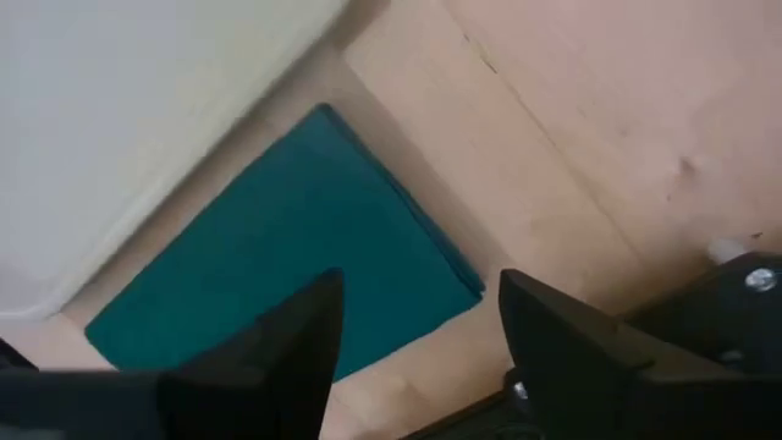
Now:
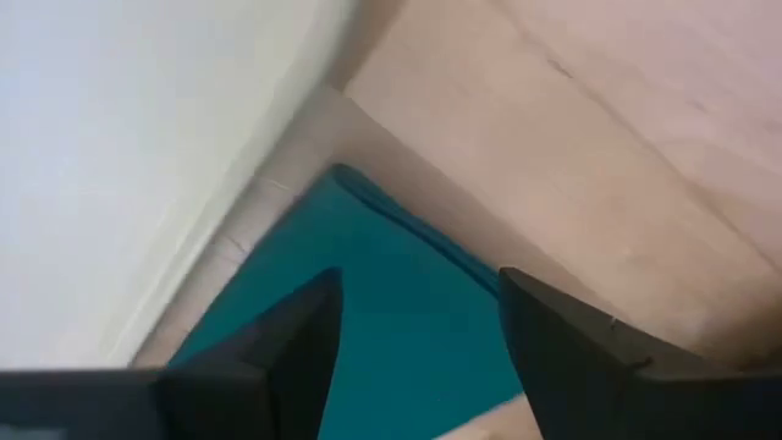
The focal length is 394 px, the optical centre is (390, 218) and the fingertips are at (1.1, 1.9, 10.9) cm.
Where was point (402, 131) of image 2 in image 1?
[378, 90]
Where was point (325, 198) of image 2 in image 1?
[316, 133]
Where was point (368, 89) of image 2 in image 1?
[359, 56]
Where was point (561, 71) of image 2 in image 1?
[490, 67]
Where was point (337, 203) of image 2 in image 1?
[326, 140]
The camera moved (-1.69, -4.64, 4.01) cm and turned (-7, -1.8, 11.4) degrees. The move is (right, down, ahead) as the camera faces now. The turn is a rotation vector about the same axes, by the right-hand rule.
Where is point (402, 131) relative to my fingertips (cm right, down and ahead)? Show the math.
In image 1: (378, 90)
Lens distortion: small
With the camera's turn undone = (378, 90) rotated by (7, 1.8, -11.4) degrees = (359, 39)
Disparity in y = 39 - 131 = -92 px
Pixels from centre = 39 - 218 = -179 px
Depth = (focal length * move down - pixels from centre * move ahead) / disparity = (394 * (-4.64) - (-179) * 4.01) / (-92) = (-1828.16 - (-717.79)) / (-92) = -1110.37 / (-92) = 12.1 cm
Right of the camera = (x - centre x) * depth / focal length = (402 - 390) * 12.1 / 394 = 0.4 cm
Down from the camera = (y - centre y) * depth / focal length = (131 - 218) * 12.1 / 394 = -2.7 cm
From the fingertips = (right, down, depth) - fingertips = (0.4, -2.7, 12.1) - (1.1, 1.9, 10.9) = (-0.7, -4.6, 1.2) cm
Is that point where the fingertips would close? no
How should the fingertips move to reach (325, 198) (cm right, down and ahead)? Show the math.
In image 1: (316, 133)
Lens distortion: small
With the camera's turn undone = (316, 133) rotated by (7, 1.8, -11.4) degrees = (306, 98)
Disparity in y = 98 - 198 = -100 px
Pixels from centre = 98 - 218 = -120 px
Depth = (focal length * move down - pixels from centre * move ahead) / disparity = (394 * (-4.64) - (-120) * 4.01) / (-100) = (-1828.16 - (-481.2)) / (-100) = -1346.96 / (-100) = 13.5 cm
Right of the camera = (x - centre x) * depth / focal length = (325 - 390) * 13.5 / 394 = -2.2 cm
Down from the camera = (y - centre y) * depth / focal length = (198 - 218) * 13.5 / 394 = -0.7 cm
From the fingertips = (right, down, depth) - fingertips = (-2.2, -0.7, 13.5) - (1.1, 1.9, 10.9) = (-3.3, -2.6, 2.6) cm
Is that point where the fingertips would close? no
